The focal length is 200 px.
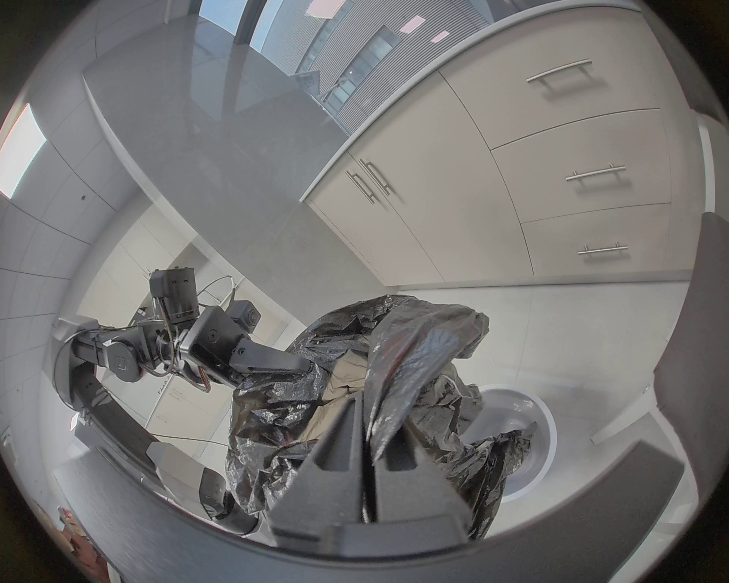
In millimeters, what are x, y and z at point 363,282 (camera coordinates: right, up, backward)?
(-9, 51, -1100)

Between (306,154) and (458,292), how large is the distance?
3.478 ft

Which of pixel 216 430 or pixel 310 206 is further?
pixel 216 430

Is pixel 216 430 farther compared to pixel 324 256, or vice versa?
pixel 216 430

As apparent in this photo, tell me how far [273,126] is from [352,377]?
1213 mm

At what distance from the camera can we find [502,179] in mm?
390

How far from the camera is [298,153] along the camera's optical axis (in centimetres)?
86.7

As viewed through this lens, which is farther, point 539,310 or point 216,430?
point 216,430

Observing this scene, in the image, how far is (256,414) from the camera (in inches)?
4.50

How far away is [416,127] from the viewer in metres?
0.401

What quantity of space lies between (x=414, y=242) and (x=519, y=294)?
0.478m

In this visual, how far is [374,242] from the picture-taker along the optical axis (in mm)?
899

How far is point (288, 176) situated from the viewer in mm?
845

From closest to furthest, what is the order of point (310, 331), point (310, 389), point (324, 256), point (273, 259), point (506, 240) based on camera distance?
point (310, 389)
point (310, 331)
point (506, 240)
point (273, 259)
point (324, 256)

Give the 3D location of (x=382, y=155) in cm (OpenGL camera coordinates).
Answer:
(5.4, 41.1, -51.9)

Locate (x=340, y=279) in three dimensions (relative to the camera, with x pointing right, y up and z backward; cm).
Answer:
(-12.5, 6.5, -101.9)

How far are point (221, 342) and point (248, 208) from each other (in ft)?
2.722

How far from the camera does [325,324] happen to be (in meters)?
0.164

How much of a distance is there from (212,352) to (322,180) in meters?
0.782

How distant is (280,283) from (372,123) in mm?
708

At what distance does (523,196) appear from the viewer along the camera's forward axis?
38.6cm

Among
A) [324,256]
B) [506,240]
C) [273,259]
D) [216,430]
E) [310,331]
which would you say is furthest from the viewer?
[216,430]

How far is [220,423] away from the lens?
175.3cm
